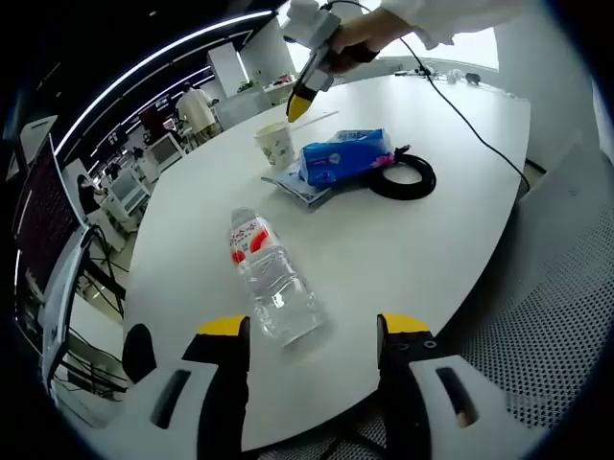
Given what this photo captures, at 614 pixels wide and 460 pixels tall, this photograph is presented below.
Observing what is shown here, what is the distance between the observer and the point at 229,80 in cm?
409.6

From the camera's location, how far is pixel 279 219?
0.279 meters

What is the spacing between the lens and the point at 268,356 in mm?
153

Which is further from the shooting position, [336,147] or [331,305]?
[336,147]

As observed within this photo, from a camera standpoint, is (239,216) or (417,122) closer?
(239,216)

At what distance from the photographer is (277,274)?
0.158 metres

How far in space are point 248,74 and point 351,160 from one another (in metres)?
6.260

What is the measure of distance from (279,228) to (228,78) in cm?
600.8

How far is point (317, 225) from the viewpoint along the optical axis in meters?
0.251

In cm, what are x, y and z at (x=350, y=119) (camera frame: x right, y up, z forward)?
(10.5, 30.7, 51.0)

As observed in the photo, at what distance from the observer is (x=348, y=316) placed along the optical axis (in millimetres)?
163

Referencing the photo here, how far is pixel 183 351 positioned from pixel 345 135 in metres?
0.449

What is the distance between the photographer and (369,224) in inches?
9.05

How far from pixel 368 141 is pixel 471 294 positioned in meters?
0.250

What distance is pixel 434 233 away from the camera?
195 millimetres

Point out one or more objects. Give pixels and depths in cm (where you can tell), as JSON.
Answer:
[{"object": "blue tissue pack", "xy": [345, 158], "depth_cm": 29.5}, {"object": "black cord", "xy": [471, 126]}, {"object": "white table", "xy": [403, 249], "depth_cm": 19.4}, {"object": "cream paper cup", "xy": [275, 144], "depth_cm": 34.1}, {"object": "black cable coil", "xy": [405, 176]}, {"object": "clear water bottle", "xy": [273, 283]}]

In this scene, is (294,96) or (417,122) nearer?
(294,96)

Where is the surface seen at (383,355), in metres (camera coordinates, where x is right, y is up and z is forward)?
(0.033, -0.061, 0.079)
